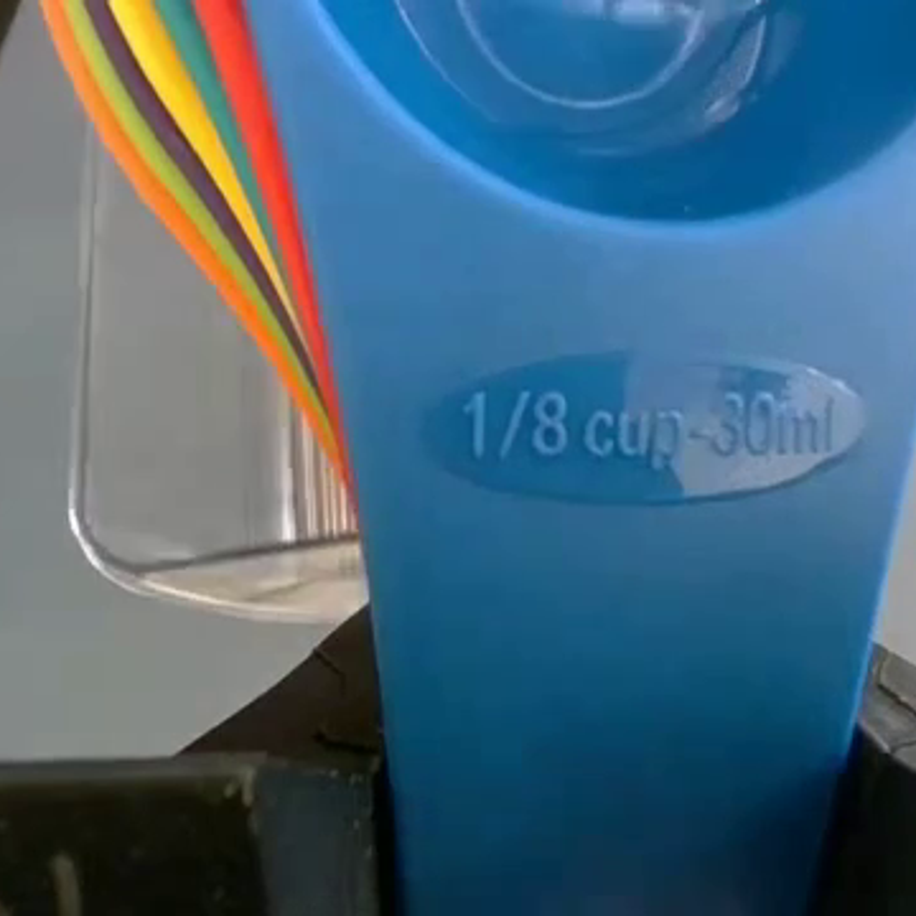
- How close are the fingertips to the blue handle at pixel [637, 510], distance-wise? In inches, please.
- 2.2 in
